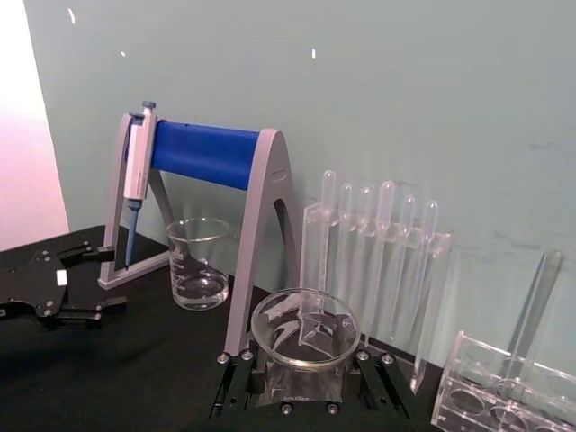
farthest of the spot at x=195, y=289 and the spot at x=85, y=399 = spot at x=195, y=289
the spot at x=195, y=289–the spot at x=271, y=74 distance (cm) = 31.9
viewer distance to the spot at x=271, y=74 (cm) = 47.1
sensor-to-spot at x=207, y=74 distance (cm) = 54.1
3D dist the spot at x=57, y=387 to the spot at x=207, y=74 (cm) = 45.4
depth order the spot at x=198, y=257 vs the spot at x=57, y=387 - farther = spot at x=198, y=257
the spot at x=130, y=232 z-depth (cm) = 50.4
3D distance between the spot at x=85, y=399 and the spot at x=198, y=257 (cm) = 20.5
